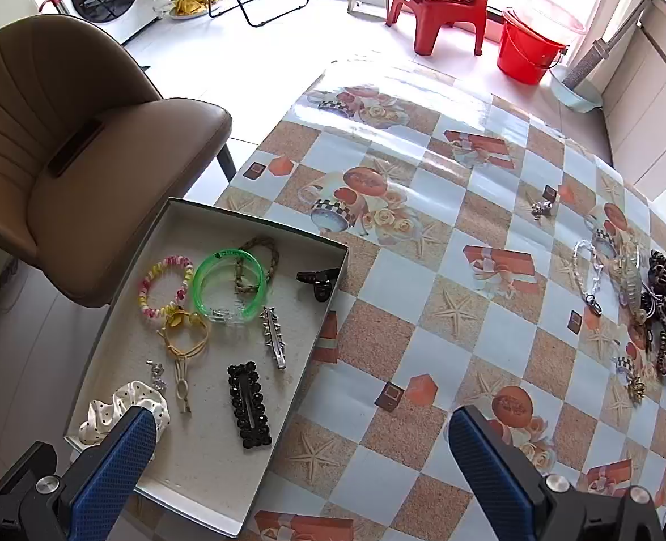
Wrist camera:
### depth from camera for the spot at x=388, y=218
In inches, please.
15 in

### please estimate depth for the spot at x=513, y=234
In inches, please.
15 in

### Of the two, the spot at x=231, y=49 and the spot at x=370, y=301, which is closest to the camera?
the spot at x=370, y=301

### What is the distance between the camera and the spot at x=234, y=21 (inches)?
63 in

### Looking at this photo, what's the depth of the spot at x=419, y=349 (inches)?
13 in

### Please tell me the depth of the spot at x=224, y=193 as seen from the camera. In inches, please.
16 in

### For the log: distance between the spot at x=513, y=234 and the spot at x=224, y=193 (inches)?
14 in

